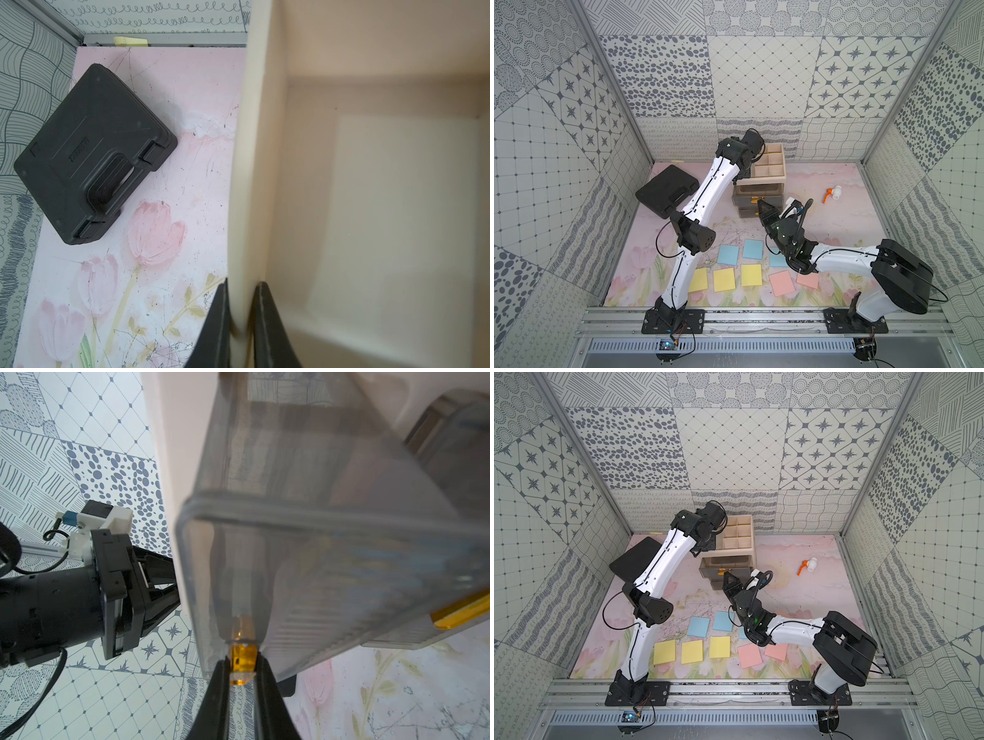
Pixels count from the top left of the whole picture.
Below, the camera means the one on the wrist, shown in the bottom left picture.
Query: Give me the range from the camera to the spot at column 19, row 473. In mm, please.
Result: 502 mm
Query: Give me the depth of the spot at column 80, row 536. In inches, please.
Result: 7.8 in
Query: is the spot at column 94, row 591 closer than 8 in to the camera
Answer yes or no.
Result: yes
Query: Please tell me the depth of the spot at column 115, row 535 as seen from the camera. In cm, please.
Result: 16.9 cm
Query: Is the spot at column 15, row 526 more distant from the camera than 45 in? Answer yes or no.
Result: no
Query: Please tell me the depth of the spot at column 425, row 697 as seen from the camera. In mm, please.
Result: 221 mm
